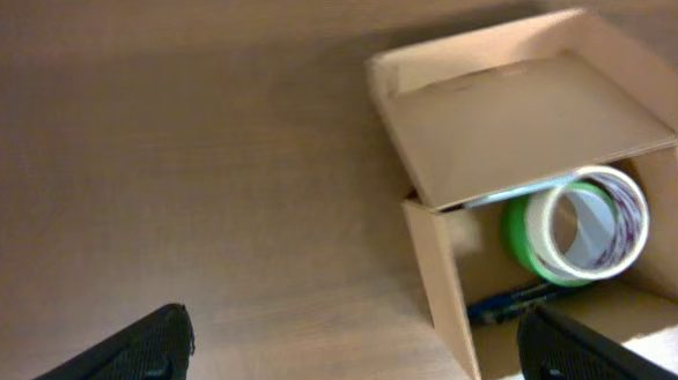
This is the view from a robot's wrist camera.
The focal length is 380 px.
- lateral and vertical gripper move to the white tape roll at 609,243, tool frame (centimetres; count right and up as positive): (+20.9, -10.6)
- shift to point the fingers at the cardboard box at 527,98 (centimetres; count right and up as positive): (+13.8, +0.4)
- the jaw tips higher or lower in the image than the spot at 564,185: lower
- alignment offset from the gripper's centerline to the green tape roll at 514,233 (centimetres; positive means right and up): (+13.5, -10.8)
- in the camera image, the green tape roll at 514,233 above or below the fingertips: above
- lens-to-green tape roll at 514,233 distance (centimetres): 33.0
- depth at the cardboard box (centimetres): 31.2
